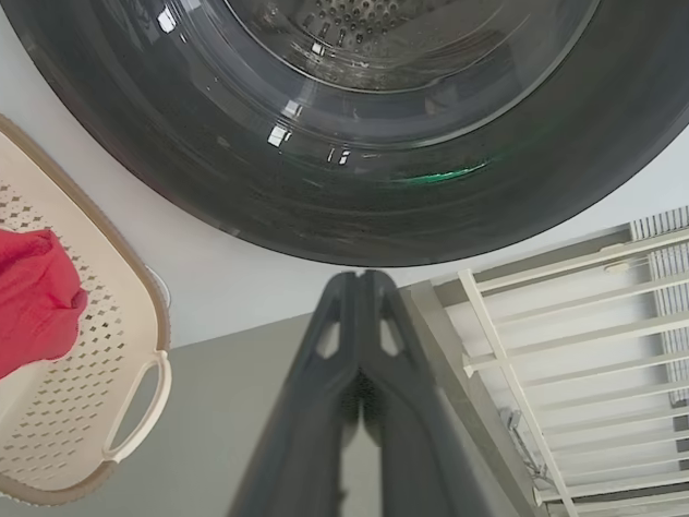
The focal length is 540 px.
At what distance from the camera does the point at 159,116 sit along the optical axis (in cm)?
36.0

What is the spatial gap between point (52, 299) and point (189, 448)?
353mm

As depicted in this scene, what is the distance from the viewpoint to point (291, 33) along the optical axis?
14.97 inches

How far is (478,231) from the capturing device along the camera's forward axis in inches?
15.87

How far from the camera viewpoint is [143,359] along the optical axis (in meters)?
0.49

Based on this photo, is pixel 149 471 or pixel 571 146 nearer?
pixel 571 146

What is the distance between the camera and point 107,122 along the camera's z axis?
362 mm

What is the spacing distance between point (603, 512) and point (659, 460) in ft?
1.05

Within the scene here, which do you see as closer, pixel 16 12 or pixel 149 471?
pixel 16 12

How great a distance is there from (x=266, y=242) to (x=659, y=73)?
298mm

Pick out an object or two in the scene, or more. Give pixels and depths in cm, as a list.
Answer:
- white railing (619, 364): 164.5 cm

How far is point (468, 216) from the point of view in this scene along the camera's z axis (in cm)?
39.8

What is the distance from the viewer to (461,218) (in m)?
0.40

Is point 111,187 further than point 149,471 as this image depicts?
No

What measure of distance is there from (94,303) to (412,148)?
0.33 metres

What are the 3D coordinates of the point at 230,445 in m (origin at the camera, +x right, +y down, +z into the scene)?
(-0.150, 0.248, 0.743)

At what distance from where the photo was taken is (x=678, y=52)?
30.2 centimetres

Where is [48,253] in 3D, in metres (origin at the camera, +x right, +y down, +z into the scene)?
(-0.204, -0.004, 0.371)
